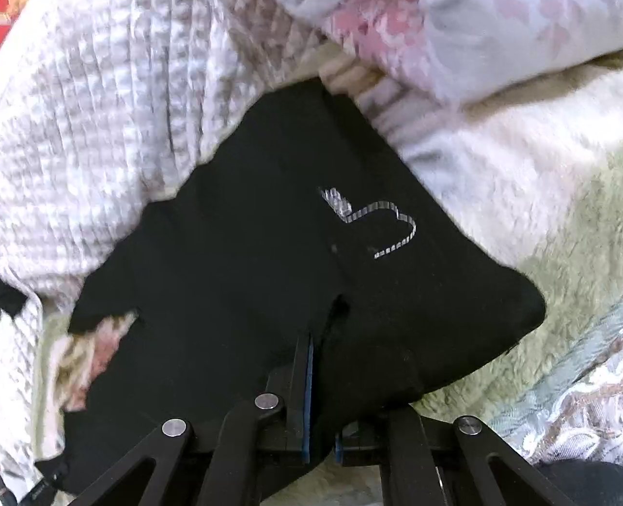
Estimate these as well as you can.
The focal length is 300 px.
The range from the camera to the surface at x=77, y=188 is 44 centimeters.
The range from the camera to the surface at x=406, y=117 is 20 centimeters.
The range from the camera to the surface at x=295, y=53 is 41 centimeters.
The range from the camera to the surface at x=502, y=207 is 12 centimeters.
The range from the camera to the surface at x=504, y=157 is 13 centimeters.
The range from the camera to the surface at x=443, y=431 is 6 centimeters.
